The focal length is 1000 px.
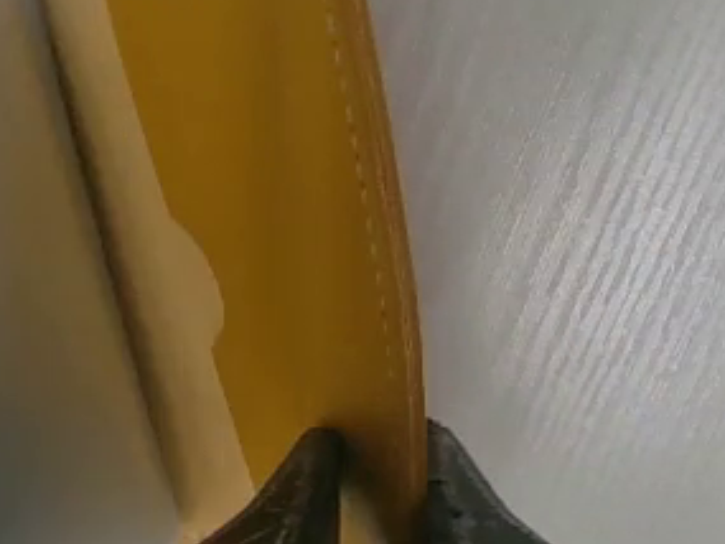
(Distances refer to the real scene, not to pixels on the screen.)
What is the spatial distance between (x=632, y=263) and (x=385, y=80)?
5.0cm

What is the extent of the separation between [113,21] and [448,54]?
50 millimetres

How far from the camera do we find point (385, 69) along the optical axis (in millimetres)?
158

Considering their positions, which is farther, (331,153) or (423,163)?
(423,163)

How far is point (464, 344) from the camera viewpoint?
6.64 inches

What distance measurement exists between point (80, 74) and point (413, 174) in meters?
0.05

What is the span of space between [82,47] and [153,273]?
3.5cm

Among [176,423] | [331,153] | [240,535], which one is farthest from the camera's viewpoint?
[176,423]

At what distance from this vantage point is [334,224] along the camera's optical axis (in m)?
0.14

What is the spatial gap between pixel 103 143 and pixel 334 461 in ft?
0.20

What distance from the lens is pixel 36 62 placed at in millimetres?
144

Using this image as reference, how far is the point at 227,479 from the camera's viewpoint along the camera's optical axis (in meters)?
0.16

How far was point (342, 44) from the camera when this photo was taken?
0.13 metres

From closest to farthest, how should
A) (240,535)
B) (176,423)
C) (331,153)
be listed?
(240,535), (331,153), (176,423)

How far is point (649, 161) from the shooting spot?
159 millimetres

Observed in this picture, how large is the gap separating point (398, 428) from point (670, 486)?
2.58 inches

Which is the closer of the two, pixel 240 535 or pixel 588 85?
pixel 240 535

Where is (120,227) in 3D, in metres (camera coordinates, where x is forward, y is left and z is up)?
(0.154, 0.037, 0.007)

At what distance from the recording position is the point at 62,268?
5.72 inches

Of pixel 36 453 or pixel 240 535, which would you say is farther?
pixel 36 453

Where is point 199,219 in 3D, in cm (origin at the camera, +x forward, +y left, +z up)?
(14.9, 2.4, 0.8)

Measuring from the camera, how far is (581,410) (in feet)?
0.56

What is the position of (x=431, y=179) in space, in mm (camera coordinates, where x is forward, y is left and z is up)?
(162, -11, 15)
